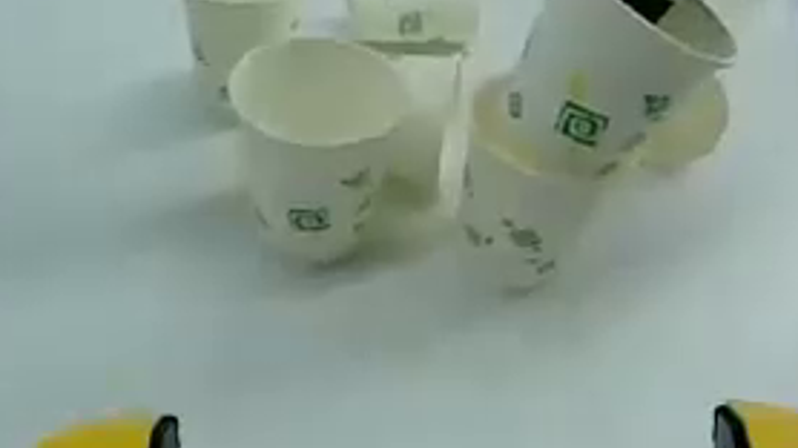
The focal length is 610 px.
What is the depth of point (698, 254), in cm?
32.3
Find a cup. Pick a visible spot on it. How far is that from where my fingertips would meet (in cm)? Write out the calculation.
Where the fingertips would meet: pixel (432, 374), depth: about 12.4 cm
Cup: pixel (322, 101), depth: about 25.7 cm
Forward = object depth - fingertip depth = 25.7 - 12.4 = 13.3 cm
Right of the fingertips: about -4.9 cm
Down from the fingertips: about -6.7 cm
Distance = sqrt(forward^2 + right^2 + down^2) = sqrt(13.3^2 + (-4.9)^2 + (-6.7)^2) = 15.7 cm
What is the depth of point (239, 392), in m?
0.214
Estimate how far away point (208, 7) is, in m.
0.280
